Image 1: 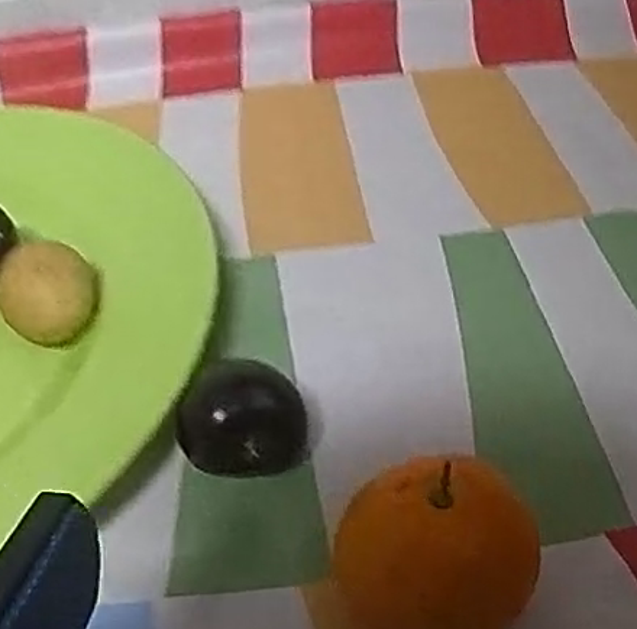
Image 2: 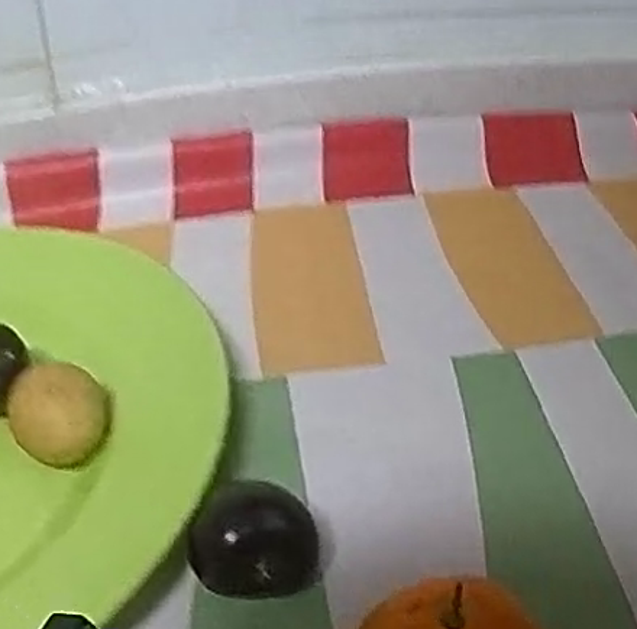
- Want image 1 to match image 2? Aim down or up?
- up
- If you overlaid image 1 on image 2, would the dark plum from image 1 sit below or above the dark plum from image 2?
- above
